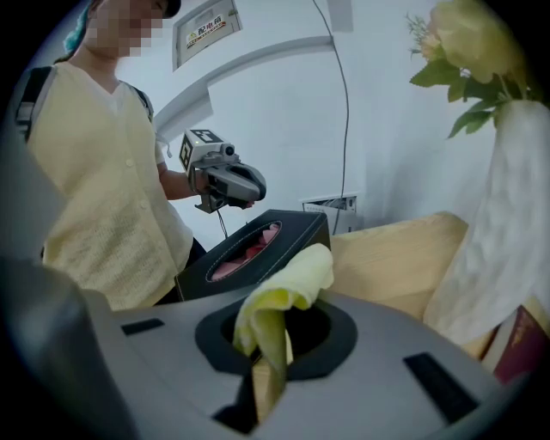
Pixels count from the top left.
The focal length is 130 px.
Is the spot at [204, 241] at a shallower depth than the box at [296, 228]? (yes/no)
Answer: No.
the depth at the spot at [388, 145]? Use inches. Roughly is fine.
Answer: About 16 in.
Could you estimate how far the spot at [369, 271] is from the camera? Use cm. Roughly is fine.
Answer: About 17 cm.
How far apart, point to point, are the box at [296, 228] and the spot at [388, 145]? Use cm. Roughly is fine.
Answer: About 57 cm.
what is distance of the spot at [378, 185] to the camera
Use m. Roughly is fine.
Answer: About 0.52 m.
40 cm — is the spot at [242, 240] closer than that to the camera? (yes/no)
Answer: Yes.
